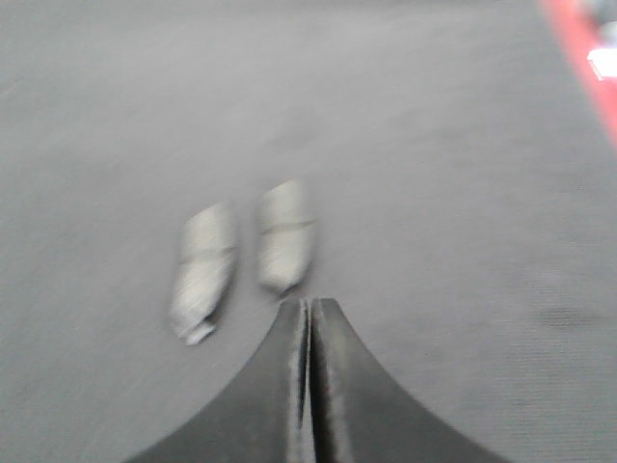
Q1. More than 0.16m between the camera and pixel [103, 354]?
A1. Yes.

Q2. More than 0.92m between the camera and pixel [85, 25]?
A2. No.

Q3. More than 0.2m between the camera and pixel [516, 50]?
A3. Yes.

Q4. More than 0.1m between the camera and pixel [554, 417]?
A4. Yes.

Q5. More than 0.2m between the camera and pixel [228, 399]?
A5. No.

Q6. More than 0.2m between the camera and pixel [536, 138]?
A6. Yes.

